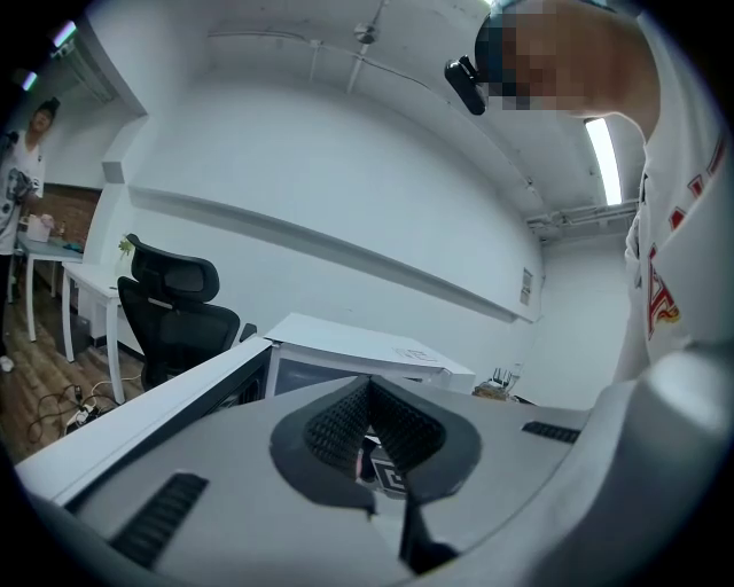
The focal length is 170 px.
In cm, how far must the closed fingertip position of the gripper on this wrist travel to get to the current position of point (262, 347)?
18.5

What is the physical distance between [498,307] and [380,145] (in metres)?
2.366

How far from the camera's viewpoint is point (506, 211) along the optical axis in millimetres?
1927

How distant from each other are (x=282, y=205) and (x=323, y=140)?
0.693 meters

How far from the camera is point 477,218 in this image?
1703 millimetres

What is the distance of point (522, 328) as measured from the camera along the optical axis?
2.362 metres

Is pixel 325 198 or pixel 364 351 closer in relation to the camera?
pixel 364 351

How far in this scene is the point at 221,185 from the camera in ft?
3.026

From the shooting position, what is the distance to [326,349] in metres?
0.284

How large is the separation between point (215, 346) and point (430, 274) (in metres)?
1.552

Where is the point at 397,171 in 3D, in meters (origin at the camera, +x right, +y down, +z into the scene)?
(0.271, -1.090, 1.358)

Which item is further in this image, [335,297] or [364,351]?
[335,297]

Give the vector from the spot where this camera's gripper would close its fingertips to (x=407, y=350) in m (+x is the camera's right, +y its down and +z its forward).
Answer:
(0.094, 0.094, 0.309)

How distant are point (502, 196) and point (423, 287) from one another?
192.8 cm

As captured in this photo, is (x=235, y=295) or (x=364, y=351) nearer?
(x=364, y=351)

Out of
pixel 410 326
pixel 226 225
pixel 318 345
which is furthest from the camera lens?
pixel 410 326

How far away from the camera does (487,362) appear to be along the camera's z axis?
2.054 metres

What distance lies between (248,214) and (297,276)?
0.617 meters

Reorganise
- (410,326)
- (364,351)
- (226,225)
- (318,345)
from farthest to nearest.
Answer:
(410,326)
(226,225)
(364,351)
(318,345)

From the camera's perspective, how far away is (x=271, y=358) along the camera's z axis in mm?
247

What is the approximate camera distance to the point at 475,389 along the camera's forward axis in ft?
6.242

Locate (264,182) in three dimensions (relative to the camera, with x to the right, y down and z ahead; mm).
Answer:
(-750, -801, 1029)

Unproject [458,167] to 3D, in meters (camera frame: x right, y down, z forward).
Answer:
(1.047, -1.436, 1.603)

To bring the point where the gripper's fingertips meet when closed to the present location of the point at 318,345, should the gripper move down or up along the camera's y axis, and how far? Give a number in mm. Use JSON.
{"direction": "down", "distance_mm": 40}

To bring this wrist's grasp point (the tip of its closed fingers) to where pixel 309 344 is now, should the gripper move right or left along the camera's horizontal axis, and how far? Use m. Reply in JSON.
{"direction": "left", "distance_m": 0.108}

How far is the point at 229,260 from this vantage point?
1104mm

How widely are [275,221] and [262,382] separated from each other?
1.254m
